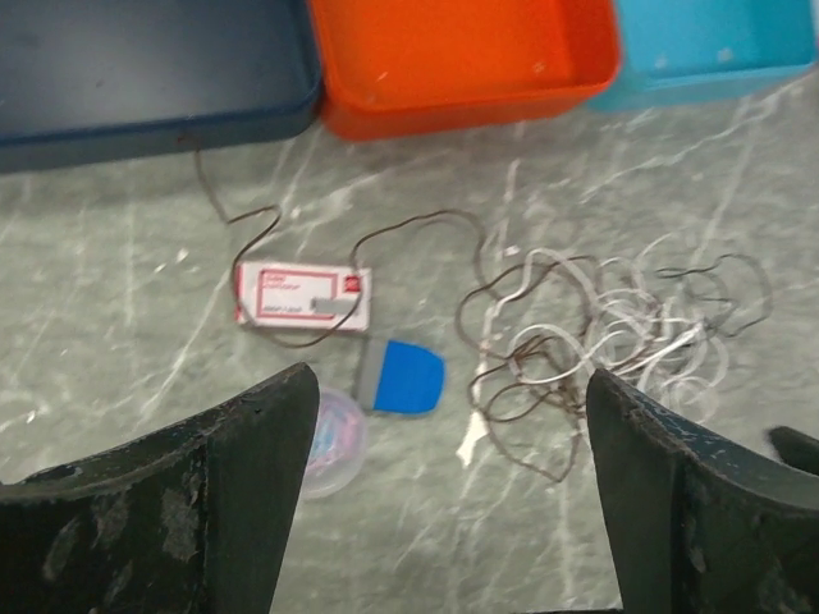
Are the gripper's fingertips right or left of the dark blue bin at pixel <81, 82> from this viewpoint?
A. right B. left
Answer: A. right
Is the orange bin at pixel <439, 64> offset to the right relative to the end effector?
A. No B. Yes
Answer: A. No
